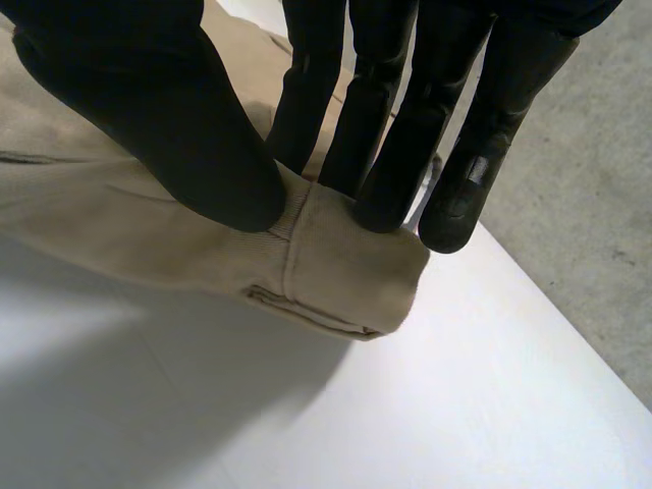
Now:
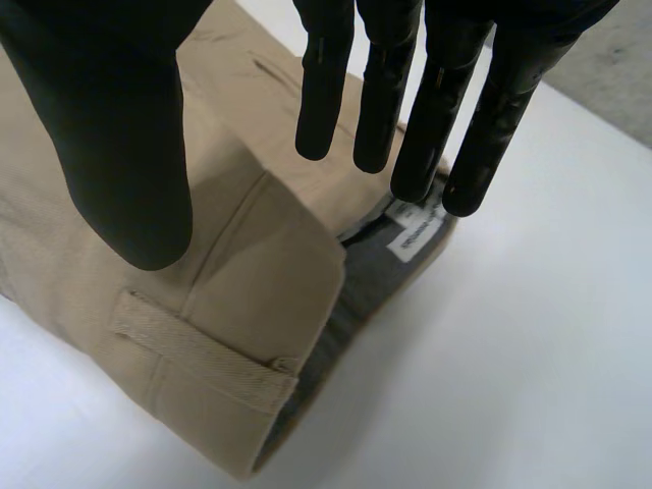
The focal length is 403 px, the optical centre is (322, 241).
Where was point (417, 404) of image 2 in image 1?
out of view
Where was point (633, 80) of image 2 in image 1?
[504, 189]
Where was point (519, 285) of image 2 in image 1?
[375, 381]
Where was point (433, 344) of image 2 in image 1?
[259, 451]
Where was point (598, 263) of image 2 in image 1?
[456, 364]
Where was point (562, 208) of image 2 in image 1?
[431, 298]
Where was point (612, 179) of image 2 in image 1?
[478, 278]
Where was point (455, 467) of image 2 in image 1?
out of view
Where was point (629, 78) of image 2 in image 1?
[502, 186]
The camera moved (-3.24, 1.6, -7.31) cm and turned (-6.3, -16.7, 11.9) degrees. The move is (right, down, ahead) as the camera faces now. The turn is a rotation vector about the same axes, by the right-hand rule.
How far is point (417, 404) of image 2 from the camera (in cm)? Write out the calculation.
Same point in image 1: out of view, so can't triangulate
Estimated depth: about 31.2 cm
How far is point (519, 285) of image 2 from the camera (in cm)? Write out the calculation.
Same point in image 1: (375, 381)
Lens distortion: small
Corrected for the turn = (375, 381) rotated by (6.3, 16.7, -11.9) degrees = (525, 316)
Shift in y = 316 - 285 = 31 px
Pixels from centre = 316 - 241 = 75 px
Depth = (focal length * move down - pixels from centre * move ahead) / shift = (403 * 1.6 - 75 * (-7.31)) / 31 = (644.8 - (-548.25)) / 31 = 1193.05 / 31 = 38.5 cm
